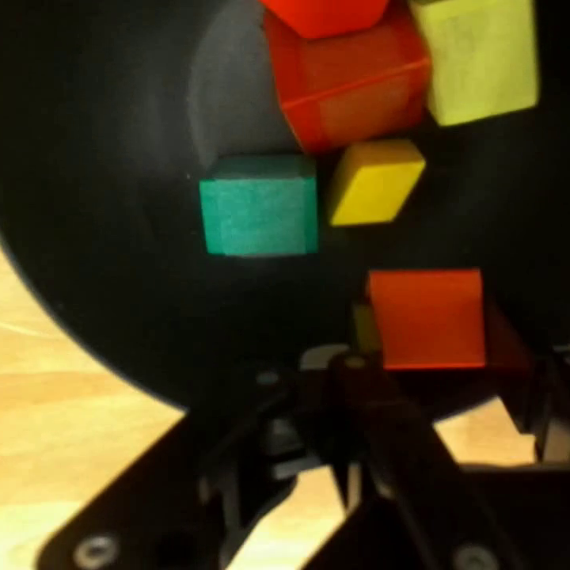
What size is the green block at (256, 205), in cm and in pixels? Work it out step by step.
Actual size ≈ 3.3 cm
Edge pixels: (200, 208), (317, 203)
Apparent size = √((317 - 200)² + (208 - 203)²) = 117 px
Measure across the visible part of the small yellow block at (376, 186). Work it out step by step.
Actual size ≈ 2.5 cm
Edge pixels: (373, 142), (379, 222)
Apparent size = √((379 - 373)² + (222 - 142)²) = 80 px
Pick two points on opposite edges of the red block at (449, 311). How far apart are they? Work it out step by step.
Actual size ≈ 2.8 cm
Edge pixels: (449, 269), (451, 370)
Apparent size = √((451 - 449)² + (370 - 269)²) = 101 px
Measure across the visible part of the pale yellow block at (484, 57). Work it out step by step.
Actual size ≈ 2.6 cm
Edge pixels: (431, 64), (536, 52)
Apparent size = √((536 - 431)² + (64 - 52)²) = 106 px
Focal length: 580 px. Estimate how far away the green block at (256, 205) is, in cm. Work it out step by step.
Distance from the camera = focal length × actual size / apparent size = 580 × 3.3 / 117 = 16.4 cm
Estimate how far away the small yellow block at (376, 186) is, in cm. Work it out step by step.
Distance from the camera = focal length × actual size / apparent size = 580 × 2.5 / 80 = 18.1 cm
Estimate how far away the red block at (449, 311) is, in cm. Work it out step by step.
Distance from the camera = focal length × actual size / apparent size = 580 × 2.8 / 101 = 16.1 cm
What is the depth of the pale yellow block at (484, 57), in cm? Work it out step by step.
Distance from the camera = focal length × actual size / apparent size = 580 × 2.6 / 106 = 14.2 cm
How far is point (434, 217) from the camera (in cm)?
19.7
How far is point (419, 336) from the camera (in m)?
0.160
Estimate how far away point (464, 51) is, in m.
0.145
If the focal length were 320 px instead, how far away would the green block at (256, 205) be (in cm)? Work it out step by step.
Distance from the camera = focal length × actual size / apparent size = 320 × 3.3 / 117 = 9.0 cm
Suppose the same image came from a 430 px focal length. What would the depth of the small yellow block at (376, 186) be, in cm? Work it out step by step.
Distance from the camera = focal length × actual size / apparent size = 430 × 2.5 / 80 = 13.4 cm
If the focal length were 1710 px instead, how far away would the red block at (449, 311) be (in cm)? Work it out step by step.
Distance from the camera = focal length × actual size / apparent size = 1710 × 2.8 / 101 = 47.4 cm
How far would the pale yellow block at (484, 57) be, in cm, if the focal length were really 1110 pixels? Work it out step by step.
Distance from the camera = focal length × actual size / apparent size = 1110 × 2.6 / 106 = 27.2 cm
